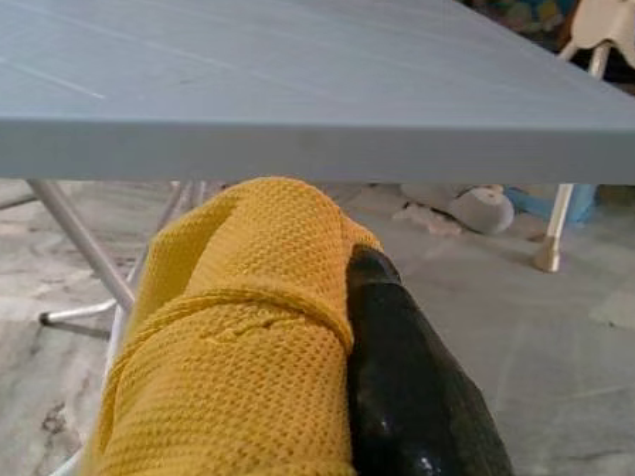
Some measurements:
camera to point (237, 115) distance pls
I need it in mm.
372 millimeters.
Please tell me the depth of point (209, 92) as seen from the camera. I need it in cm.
Looks like 40 centimeters.
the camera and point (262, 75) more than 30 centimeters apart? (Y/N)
Y.
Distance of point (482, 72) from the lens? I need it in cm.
52 centimeters or so.
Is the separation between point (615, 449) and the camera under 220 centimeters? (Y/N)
Y.
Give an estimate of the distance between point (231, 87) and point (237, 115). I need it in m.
Roughly 0.06 meters.
